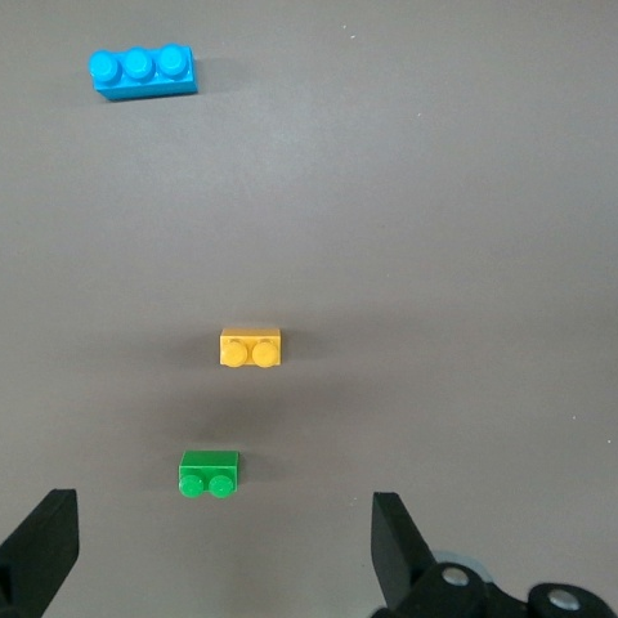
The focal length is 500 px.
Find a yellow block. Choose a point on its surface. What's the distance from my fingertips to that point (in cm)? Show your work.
Where the fingertips would meet: at (227, 503), depth ≈ 16.4 cm
Yellow block: at (245, 346), depth ≈ 50.5 cm
Ahead = object depth - fingertip depth = 50.5 - 16.4 = 34.1 cm
Right of the fingertips ≈ -0.3 cm
Down from the fingertips ≈ -3.0 cm
Straight-line distance = √(ahead² + right² + down²) = √(34.1² + (-0.3)² + (-3.0)²) = 34.2 cm
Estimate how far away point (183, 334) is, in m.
0.546
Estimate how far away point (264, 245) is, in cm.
52.9
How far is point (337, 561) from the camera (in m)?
0.600
